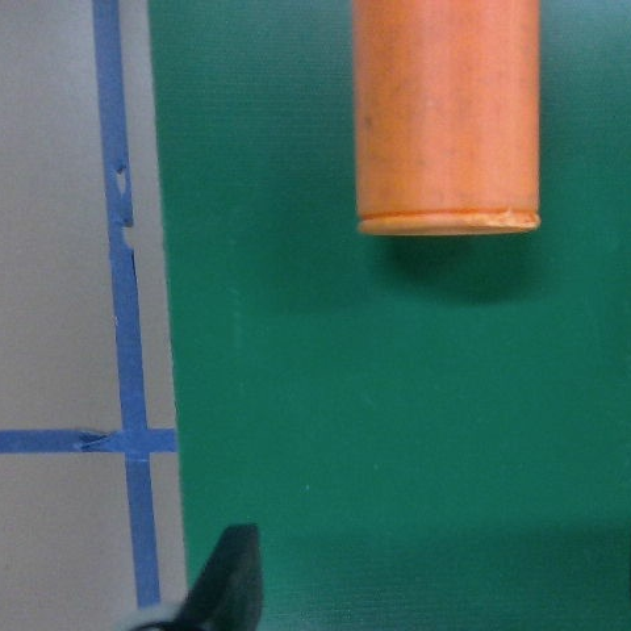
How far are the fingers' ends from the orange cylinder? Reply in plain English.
About 0.115 m from the orange cylinder.
